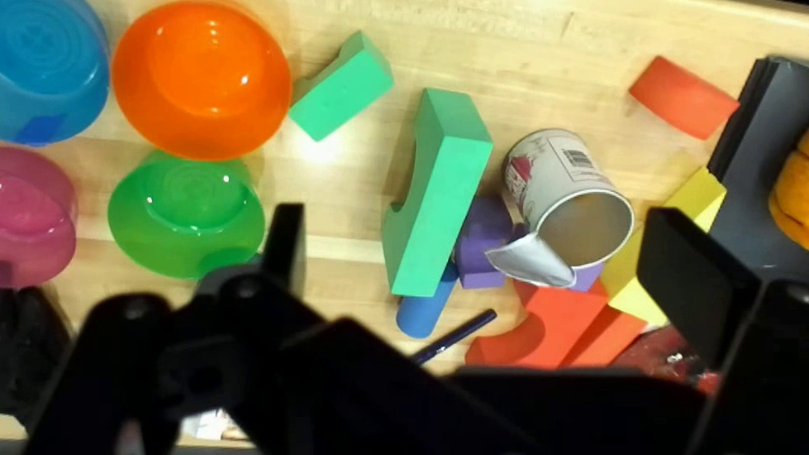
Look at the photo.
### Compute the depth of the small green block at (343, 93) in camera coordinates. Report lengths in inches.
16.5 inches

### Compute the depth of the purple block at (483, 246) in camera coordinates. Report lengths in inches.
19.0 inches

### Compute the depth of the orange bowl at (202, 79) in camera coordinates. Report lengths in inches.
16.9 inches

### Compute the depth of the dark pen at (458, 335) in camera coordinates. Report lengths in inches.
24.2 inches

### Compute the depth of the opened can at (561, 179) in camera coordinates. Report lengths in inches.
17.1 inches

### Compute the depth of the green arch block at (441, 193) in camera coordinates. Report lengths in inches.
16.7 inches

